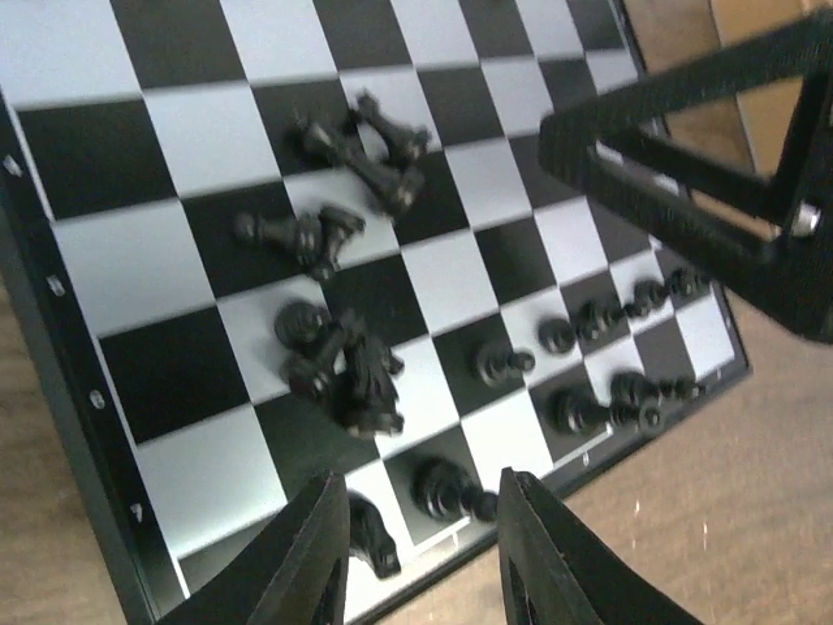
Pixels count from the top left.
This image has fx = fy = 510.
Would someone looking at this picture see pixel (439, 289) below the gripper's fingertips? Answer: No
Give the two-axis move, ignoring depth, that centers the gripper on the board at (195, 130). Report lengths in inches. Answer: Left 2.7 inches, up 2.3 inches
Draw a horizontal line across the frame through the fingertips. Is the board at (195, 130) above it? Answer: Yes
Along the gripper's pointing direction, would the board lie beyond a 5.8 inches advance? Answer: No
